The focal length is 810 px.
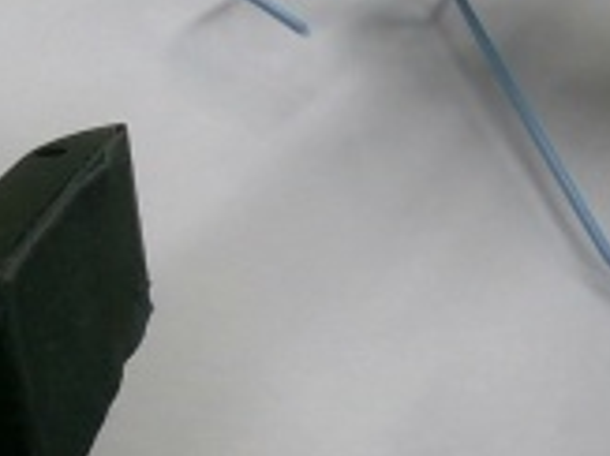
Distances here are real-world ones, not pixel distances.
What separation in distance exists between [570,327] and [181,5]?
18.5cm

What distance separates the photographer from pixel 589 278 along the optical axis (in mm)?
275

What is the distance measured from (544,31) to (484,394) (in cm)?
17.2

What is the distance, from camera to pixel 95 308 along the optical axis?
0.095 m

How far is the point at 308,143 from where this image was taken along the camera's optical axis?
0.941ft

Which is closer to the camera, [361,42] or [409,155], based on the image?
[409,155]

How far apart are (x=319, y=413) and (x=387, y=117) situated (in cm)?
11.8

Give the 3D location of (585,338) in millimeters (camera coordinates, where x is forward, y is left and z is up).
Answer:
(261, -93, -37)

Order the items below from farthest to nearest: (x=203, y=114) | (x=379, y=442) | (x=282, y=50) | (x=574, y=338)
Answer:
1. (x=282, y=50)
2. (x=203, y=114)
3. (x=574, y=338)
4. (x=379, y=442)

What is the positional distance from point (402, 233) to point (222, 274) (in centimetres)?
6.3

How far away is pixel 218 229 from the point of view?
0.262 metres

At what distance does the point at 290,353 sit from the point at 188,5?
147mm

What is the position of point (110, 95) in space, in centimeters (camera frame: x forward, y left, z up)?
(28.4, 6.6, 4.5)

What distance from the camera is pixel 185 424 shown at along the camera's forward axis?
22.5cm

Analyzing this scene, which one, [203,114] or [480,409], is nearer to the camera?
[480,409]

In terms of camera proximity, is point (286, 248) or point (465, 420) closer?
point (465, 420)

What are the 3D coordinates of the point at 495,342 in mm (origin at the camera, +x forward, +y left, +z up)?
(255, -61, -37)

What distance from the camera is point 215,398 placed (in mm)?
230

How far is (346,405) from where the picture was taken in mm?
236

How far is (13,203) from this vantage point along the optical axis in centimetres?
8.8

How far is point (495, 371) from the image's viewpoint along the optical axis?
9.82 inches

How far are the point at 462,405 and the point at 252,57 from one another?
0.148 metres

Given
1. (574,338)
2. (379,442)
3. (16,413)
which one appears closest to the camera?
(16,413)
